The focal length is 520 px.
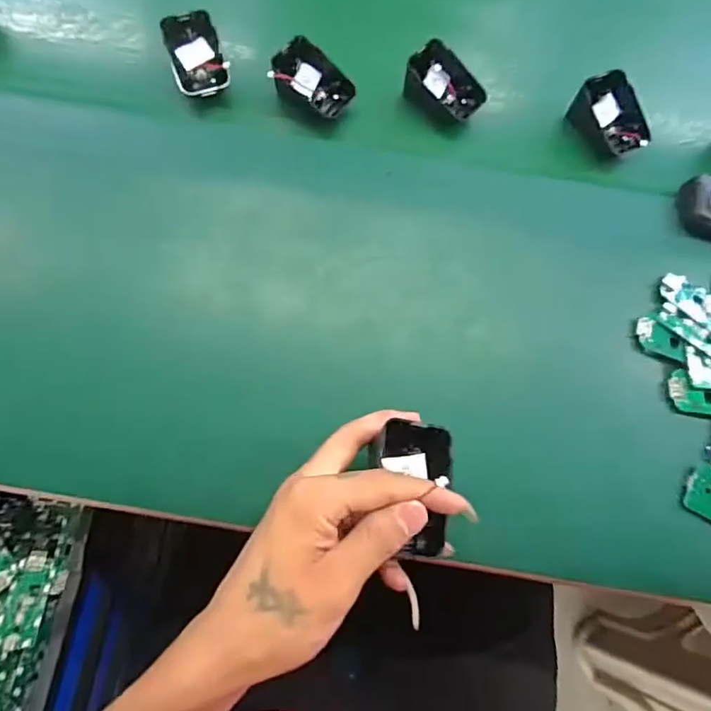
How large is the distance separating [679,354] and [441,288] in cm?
17.3

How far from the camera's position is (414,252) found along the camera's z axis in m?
0.395

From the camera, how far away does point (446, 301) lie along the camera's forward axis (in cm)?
38.9

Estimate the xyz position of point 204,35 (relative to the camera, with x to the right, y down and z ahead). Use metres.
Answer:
(-0.129, -0.272, 0.405)

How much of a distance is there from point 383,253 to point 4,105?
324 millimetres

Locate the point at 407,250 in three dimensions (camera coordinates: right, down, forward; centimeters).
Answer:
(3.9, -8.3, 39.5)

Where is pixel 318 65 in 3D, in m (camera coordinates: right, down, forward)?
(-0.032, -0.249, 0.415)

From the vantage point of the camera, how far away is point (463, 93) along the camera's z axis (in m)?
0.429

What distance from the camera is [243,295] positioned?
38.4 centimetres

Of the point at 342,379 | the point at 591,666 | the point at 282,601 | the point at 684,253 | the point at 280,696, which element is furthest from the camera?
the point at 591,666

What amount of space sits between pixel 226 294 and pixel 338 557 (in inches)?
8.19

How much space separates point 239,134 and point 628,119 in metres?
0.336

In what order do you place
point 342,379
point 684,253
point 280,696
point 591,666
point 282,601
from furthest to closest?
point 591,666, point 280,696, point 684,253, point 342,379, point 282,601

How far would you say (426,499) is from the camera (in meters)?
0.276

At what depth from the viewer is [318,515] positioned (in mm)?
259

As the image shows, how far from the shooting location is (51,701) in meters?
0.372

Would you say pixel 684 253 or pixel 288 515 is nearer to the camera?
pixel 288 515

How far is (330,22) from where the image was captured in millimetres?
662

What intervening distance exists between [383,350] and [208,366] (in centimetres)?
13.0

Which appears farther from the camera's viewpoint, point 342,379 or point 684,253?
point 684,253

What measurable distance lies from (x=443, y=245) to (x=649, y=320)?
0.159 meters

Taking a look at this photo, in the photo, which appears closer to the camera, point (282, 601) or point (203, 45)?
point (282, 601)

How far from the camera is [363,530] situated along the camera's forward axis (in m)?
0.268
